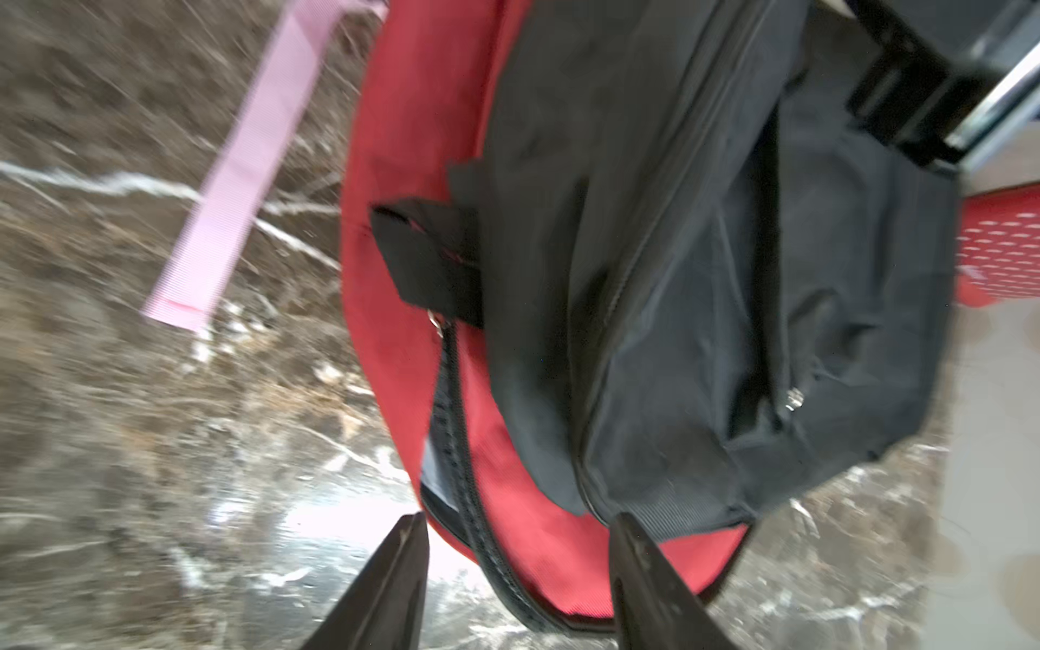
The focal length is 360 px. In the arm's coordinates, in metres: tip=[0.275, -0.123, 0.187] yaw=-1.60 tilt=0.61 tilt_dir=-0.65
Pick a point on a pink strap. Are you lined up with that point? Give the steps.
Pink strap: pixel (193, 280)
Going straight down, the gripper lands at: (446, 434)
Error right in the picture ≈ -0.133 m
Error up in the picture ≈ 0.077 m
Picture right, in the arm's axes = (cos(yaw), sin(yaw)) = (cos(-1.60), sin(-1.60)) = (-0.029, -1.000)
Picture up, in the arm's axes = (-sin(yaw), cos(yaw)) = (1.000, -0.029)
Move = error right × picture right + error up × picture up = -0.133 × (-0.029, -1.000) + 0.077 × (1.000, -0.029) = (0.081, 0.131) m
New position = tip + move = (0.275, -0.123) + (0.081, 0.131) = (0.356, 0.008) m
Length of the move = √(0.081² + 0.131²) = 0.154 m
Lined up (within 0.02 m)? 0.154 ≥ 0.02, so no
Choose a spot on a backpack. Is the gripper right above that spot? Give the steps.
Backpack: pixel (749, 321)
Going straight down, the gripper lands at: (446, 434)
Error right in the picture ≈ 0.179 m
Error up in the picture ≈ 0.053 m
Picture right, in the arm's axes = (cos(yaw), sin(yaw)) = (cos(-1.60), sin(-1.60)) = (-0.029, -1.000)
Picture up, in the arm's axes = (-sin(yaw), cos(yaw)) = (1.000, -0.029)
Move = error right × picture right + error up × picture up = 0.179 × (-0.029, -1.000) + 0.053 × (1.000, -0.029) = (0.048, -0.181) m
New position = tip + move = (0.275, -0.123) + (0.048, -0.181) = (0.323, -0.304) m
Length of the move = √(0.048² + (-0.181)²) = 0.187 m
Lined up (within 0.02 m)? 0.187 ≥ 0.02, so no
